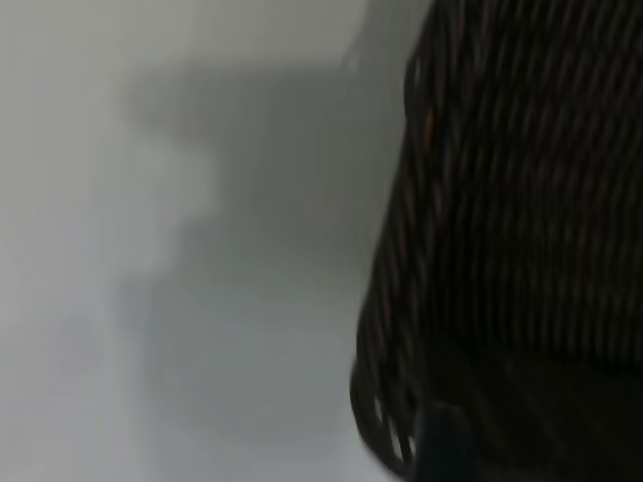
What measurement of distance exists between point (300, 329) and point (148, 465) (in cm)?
8.3

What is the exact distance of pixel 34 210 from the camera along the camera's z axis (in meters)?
0.318

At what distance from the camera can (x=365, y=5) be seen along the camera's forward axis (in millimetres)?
315

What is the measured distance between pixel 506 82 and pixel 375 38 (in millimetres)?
55

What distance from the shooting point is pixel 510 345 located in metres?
0.308

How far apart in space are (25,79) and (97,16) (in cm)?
3.6

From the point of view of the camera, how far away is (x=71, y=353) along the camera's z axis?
324 mm

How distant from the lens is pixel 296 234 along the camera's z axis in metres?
0.324

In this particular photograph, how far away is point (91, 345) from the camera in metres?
0.324

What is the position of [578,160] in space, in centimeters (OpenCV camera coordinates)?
(9.6, -3.0, 30.0)

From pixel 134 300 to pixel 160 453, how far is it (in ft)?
0.210

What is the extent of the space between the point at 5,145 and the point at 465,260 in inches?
7.04

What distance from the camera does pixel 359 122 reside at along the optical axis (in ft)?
1.048

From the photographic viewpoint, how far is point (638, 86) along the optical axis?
0.298 meters

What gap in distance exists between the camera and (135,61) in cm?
31.4

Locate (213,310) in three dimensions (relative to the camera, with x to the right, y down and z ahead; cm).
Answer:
(-4.3, 2.8, 32.5)

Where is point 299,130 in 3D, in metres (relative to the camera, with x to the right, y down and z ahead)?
(-0.009, -0.043, 0.319)

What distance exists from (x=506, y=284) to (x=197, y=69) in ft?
0.472
